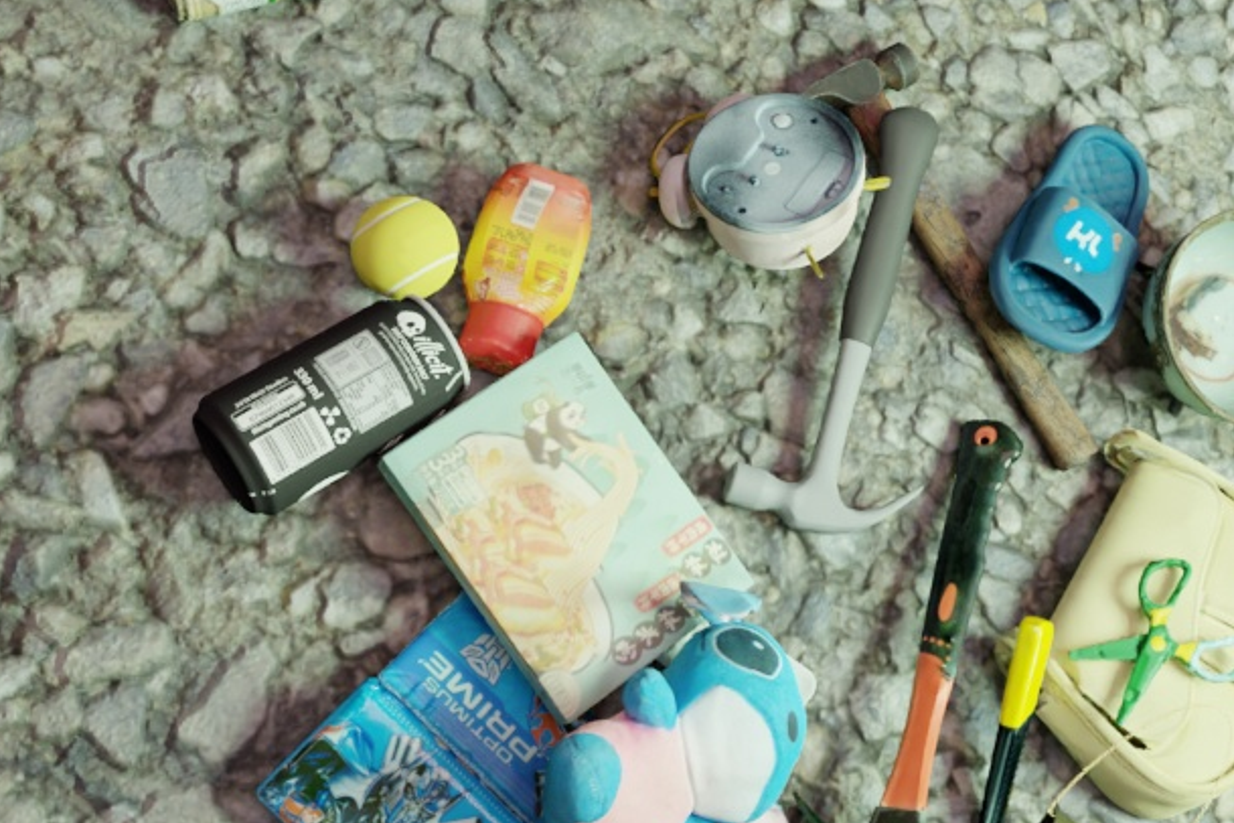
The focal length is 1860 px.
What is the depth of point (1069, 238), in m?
1.306
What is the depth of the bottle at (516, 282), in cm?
119.2
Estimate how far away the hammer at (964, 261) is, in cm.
132.6
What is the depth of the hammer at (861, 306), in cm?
126.8
